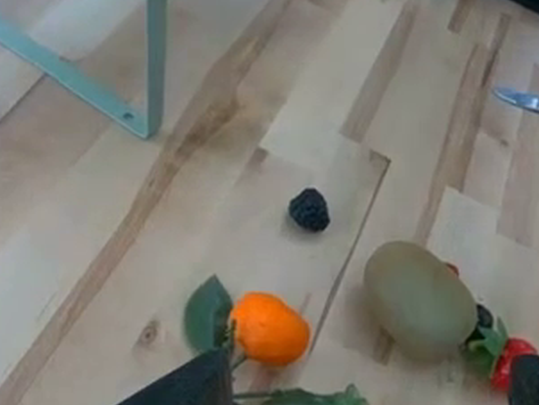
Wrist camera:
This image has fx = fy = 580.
> From where this photo was taken, how far away is the bumpy black berry at <309, 206>?
[A] 357 millimeters
[B] 577 millimeters
[A]
> What's the straight distance from the round orange at <270, 325> over to the bumpy black berry at <309, 206>?
[A] 287 millimeters
[B] 99 millimeters
[C] 202 millimeters
[D] 142 millimeters
[B]
> Is the width of the round orange at <270, 325> above 20 millimeters?
[A] Yes
[B] No
[A]
> How far is the round orange at <270, 325> from me, looking through this camera?
[A] 576 millimeters
[B] 71 millimeters
[C] 142 millimeters
[D] 286 millimeters
[D]
